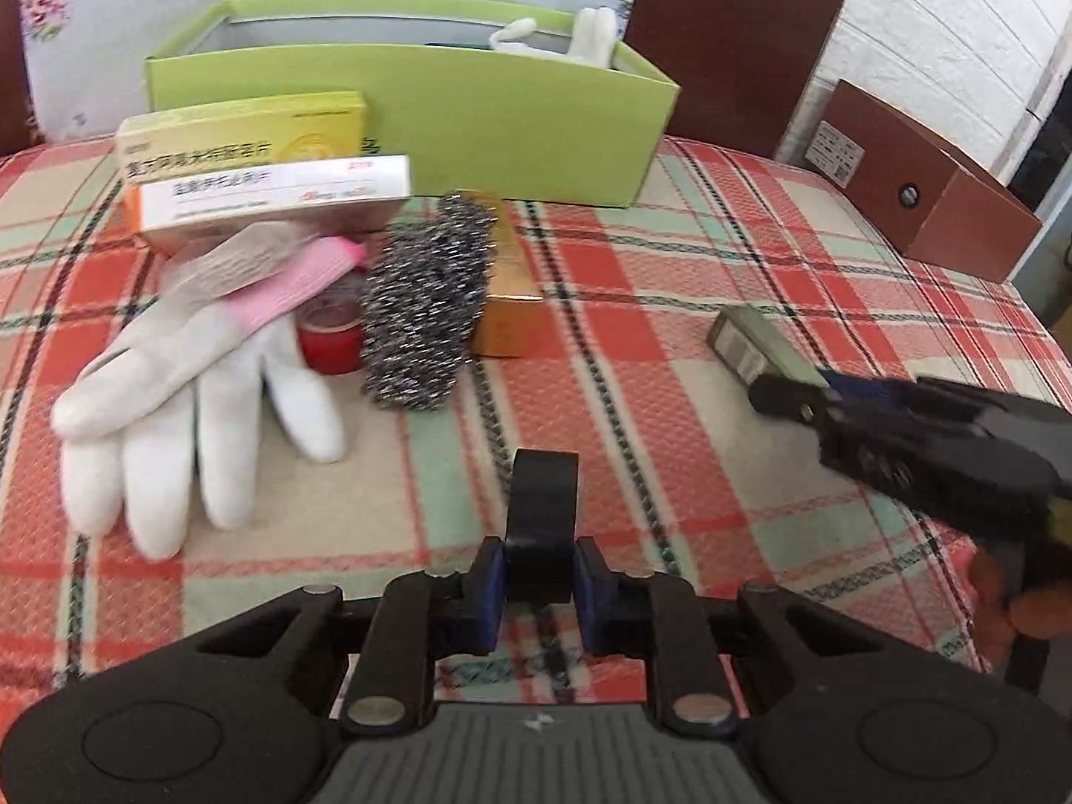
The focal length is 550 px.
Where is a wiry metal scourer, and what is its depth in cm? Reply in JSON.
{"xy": [427, 279], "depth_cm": 17.9}
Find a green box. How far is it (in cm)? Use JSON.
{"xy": [509, 125], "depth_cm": 26.2}
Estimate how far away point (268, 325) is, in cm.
18.1
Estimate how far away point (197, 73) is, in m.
0.19
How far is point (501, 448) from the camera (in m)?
0.20
